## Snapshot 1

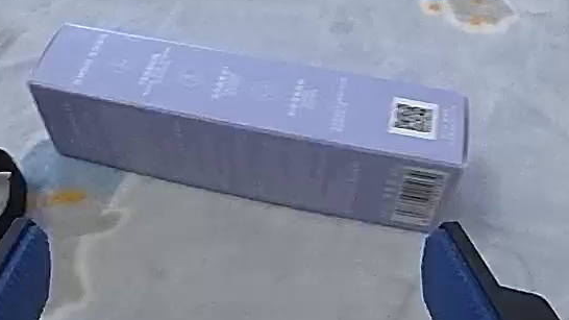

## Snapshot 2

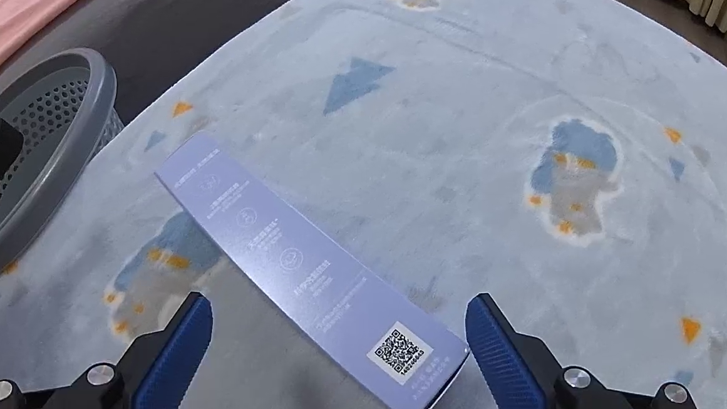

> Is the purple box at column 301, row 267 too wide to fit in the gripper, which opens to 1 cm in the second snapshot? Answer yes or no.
Yes
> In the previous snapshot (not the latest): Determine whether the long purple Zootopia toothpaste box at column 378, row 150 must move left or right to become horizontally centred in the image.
Left
